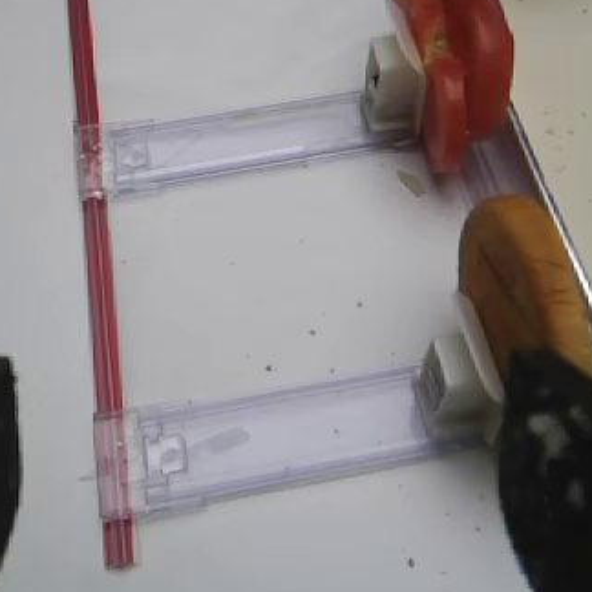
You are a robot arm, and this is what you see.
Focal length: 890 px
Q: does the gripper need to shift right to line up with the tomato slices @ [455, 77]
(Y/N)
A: Y.
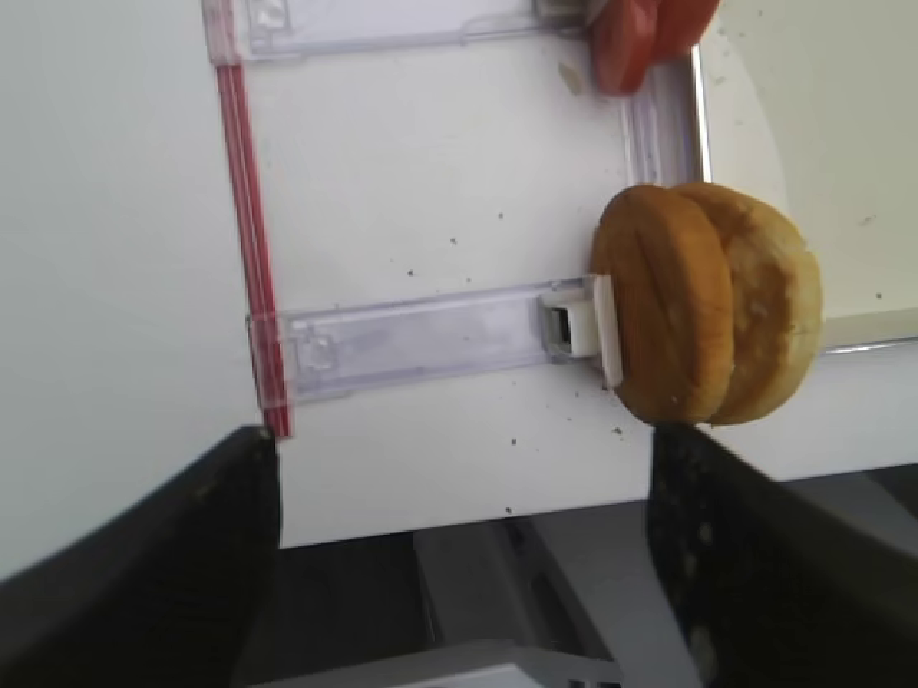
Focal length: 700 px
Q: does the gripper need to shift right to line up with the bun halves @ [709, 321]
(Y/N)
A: Y.
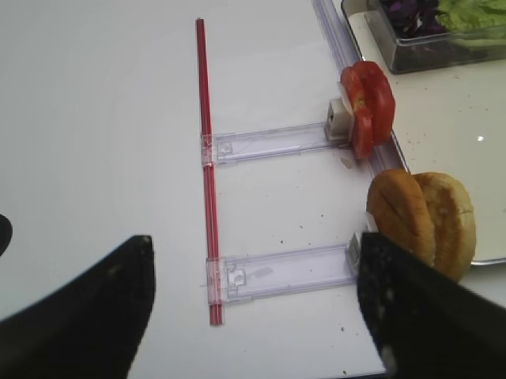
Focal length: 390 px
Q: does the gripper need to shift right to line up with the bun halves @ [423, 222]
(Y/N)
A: Y.
